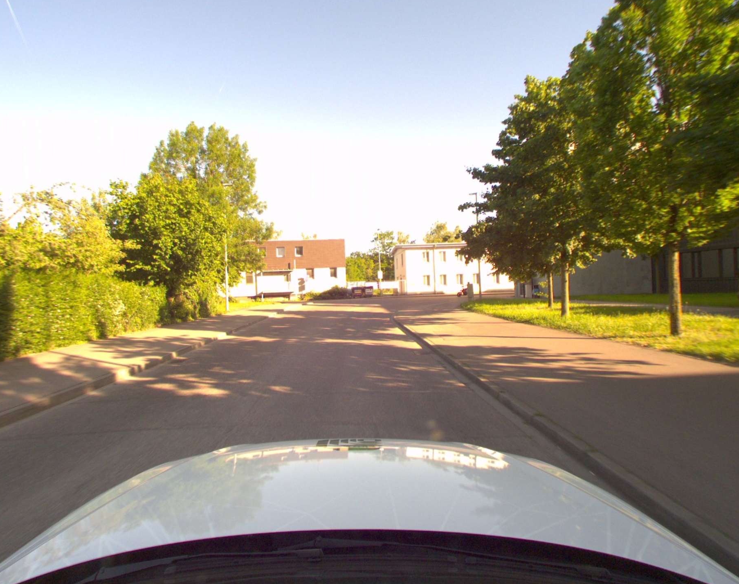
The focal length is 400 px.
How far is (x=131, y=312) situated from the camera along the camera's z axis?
14554 mm

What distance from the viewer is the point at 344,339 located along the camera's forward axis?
11434mm

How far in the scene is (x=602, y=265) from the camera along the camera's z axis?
27.5 metres

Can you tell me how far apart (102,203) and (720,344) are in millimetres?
23630

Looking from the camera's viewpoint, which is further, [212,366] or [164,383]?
[212,366]

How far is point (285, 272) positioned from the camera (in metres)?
49.5

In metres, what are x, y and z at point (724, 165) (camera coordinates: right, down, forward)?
(4.28, -1.51, 5.11)

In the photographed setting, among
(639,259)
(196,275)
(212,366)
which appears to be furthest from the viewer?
(639,259)

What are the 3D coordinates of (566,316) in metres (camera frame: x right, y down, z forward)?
(6.00, 0.76, 12.66)

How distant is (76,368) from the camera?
303 inches

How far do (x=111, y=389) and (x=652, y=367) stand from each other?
8.91m

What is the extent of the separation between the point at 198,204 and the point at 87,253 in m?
8.76

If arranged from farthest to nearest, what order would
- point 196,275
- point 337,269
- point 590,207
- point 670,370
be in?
point 337,269 → point 196,275 → point 590,207 → point 670,370

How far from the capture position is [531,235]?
14620 mm

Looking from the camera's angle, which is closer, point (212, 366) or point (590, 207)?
point (212, 366)

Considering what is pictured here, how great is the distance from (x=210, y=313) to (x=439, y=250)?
36.3m

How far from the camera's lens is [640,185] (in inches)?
334

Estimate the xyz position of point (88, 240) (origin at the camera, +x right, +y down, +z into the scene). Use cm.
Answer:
(-918, -164, 1227)

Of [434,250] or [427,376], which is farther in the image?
[434,250]

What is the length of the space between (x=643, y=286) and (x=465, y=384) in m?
27.1

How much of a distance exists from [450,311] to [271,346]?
11544 millimetres

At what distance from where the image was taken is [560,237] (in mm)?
11876

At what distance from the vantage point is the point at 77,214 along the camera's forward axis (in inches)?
449
